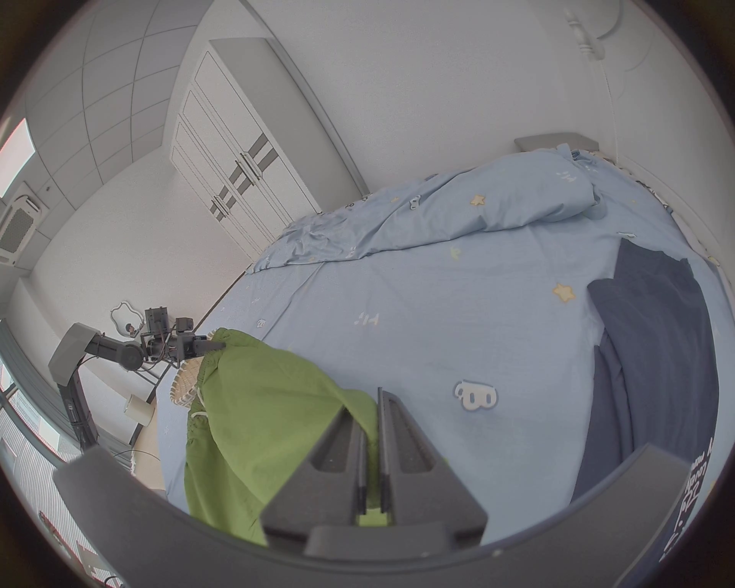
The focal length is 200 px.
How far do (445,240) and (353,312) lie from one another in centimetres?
26.9

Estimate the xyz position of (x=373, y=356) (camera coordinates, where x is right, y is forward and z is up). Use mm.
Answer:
(11, 308, -100)

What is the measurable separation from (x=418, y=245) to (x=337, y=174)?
1.230 meters

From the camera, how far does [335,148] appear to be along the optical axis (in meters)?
1.329

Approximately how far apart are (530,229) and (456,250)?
6.66 inches

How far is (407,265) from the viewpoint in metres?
0.439

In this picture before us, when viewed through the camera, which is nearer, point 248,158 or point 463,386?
point 463,386

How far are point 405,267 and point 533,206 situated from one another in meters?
0.309

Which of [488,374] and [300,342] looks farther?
[300,342]

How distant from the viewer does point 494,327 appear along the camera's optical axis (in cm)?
24.2

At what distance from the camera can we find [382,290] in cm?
41.7

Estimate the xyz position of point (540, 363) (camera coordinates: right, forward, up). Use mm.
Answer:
(205, 179, -81)

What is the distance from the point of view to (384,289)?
0.415m

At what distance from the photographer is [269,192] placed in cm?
128.1

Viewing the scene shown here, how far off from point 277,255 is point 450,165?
47.82 inches

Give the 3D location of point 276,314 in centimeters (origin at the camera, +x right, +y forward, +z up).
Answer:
(-27.5, 57.3, -6.0)

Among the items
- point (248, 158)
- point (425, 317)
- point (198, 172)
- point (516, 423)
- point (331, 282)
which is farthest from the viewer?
point (198, 172)

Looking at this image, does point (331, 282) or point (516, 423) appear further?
point (331, 282)

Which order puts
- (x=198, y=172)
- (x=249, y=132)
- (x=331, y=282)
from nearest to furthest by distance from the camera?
(x=331, y=282), (x=249, y=132), (x=198, y=172)

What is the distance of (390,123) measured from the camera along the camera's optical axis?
106.3cm

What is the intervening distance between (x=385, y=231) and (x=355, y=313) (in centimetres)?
25.5

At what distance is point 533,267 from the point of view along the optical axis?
268 mm

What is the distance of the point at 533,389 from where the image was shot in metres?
0.165
